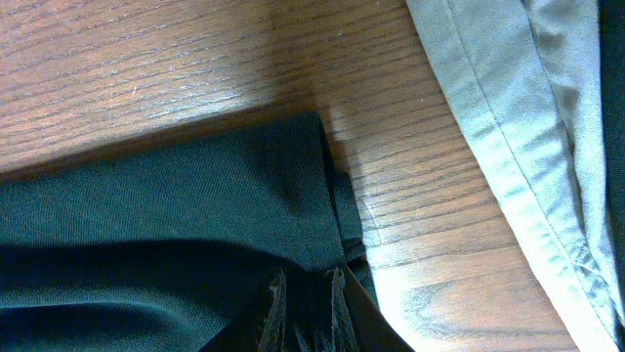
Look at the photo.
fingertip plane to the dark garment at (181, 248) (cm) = 4
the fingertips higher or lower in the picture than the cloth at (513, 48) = lower
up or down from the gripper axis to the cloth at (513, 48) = up
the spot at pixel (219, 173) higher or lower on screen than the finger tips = higher
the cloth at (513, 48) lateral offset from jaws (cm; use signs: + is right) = 7
